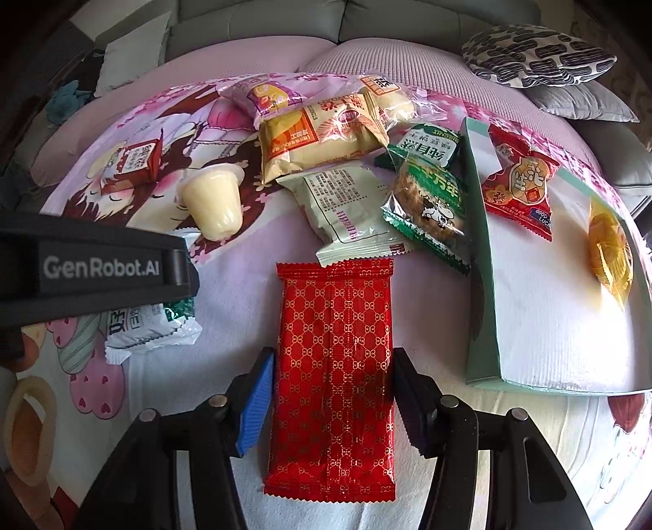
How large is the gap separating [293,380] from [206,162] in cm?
18.1

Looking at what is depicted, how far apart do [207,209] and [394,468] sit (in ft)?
0.534

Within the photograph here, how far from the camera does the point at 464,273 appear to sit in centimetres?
12.6

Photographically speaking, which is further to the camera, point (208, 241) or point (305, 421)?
point (208, 241)

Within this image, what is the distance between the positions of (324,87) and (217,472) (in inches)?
13.56

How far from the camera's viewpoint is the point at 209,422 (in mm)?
61

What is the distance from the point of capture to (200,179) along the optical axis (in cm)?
11.9

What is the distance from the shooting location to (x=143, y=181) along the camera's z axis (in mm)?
164

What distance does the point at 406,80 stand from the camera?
0.284 m

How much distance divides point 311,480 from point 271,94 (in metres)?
0.273

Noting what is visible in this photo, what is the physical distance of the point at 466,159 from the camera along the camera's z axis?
145 millimetres

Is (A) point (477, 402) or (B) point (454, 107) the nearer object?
(A) point (477, 402)

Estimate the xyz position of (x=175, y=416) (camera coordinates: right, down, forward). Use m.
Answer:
(-0.054, 0.044, 0.066)

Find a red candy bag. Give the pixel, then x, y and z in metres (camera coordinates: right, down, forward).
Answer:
(518, 184), at (0.126, -0.070, 0.123)

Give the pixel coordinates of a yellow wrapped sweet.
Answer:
(611, 249)

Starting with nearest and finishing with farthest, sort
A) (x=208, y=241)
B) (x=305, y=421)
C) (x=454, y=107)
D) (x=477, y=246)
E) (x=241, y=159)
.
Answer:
(x=305, y=421) < (x=477, y=246) < (x=208, y=241) < (x=241, y=159) < (x=454, y=107)

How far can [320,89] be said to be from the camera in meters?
0.230

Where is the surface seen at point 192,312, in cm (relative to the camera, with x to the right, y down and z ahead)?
(-7.0, 1.3, 11.3)

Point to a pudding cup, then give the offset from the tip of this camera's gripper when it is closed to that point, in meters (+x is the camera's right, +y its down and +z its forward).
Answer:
[212, 200], offset (-0.067, -0.086, -0.005)

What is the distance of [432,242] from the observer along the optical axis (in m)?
0.121

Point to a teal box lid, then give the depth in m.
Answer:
[481,306], 0.105 m

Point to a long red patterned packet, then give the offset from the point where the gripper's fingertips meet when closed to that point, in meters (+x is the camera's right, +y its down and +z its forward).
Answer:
[334,367], offset (0.001, -0.003, -0.027)
